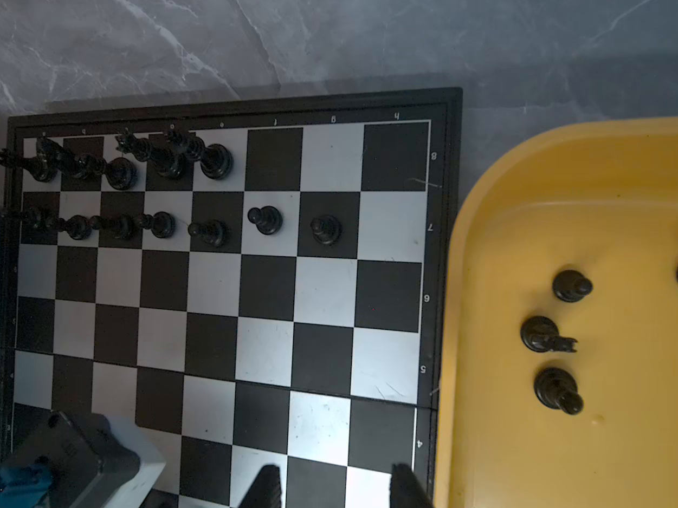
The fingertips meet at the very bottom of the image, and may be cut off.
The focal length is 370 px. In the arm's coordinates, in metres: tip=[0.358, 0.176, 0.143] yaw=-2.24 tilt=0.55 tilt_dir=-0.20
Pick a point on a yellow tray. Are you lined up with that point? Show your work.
Yellow tray: pixel (670, 466)
Spot straight below the gripper: (384, 377)
Gap right in the image ≈ 0.139 m
Gap up in the image ≈ -0.038 m
Image right, in the arm's axes = (cos(yaw), sin(yaw)) = (cos(-2.24), sin(-2.24)) = (-0.620, -0.784)
Image up, in the arm's axes = (-sin(yaw), cos(yaw)) = (0.784, -0.620)
Move = gap right * image right + gap up * image up = 0.139 * (-0.620, -0.784) + (-0.038) * (0.784, -0.620) = (-0.116, -0.085) m
New position = tip + move = (0.358, 0.176) + (-0.116, -0.085) = (0.242, 0.091) m
Distance to move = sqrt((-0.116)^2 + (-0.085)^2) = 0.144 m
Lined up (within 0.02 m)? 0.144 >= 0.02, so no
